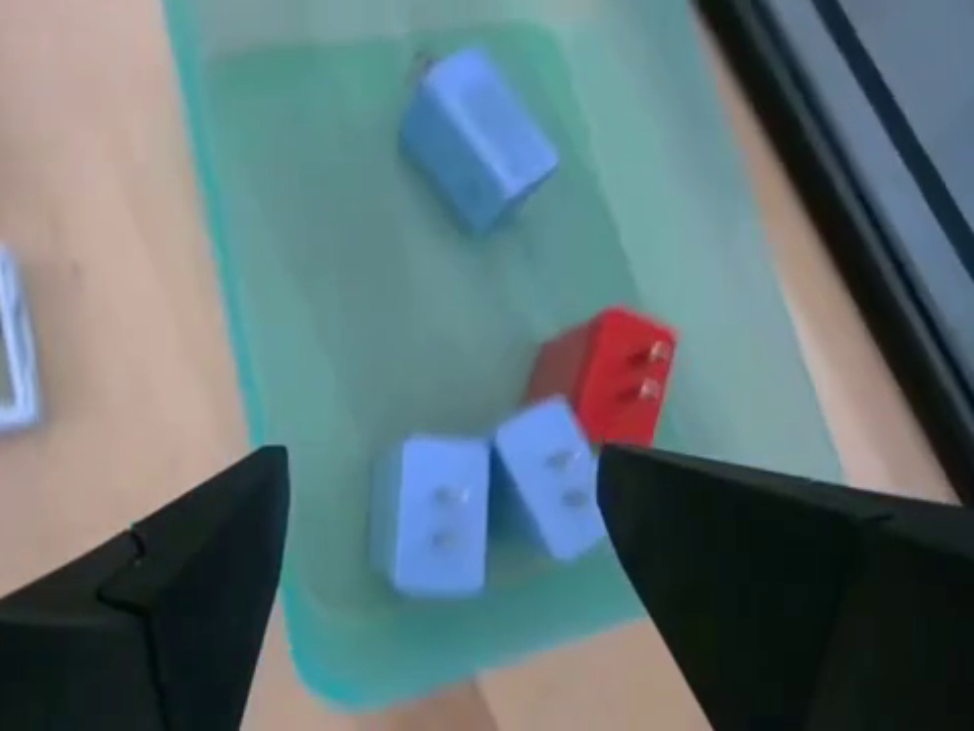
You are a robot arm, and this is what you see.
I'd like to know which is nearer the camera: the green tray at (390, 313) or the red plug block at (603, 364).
The red plug block.

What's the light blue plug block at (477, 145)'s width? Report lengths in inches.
Roughly 2.2 inches.

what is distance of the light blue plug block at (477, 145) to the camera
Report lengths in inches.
Roughly 9.3 inches.

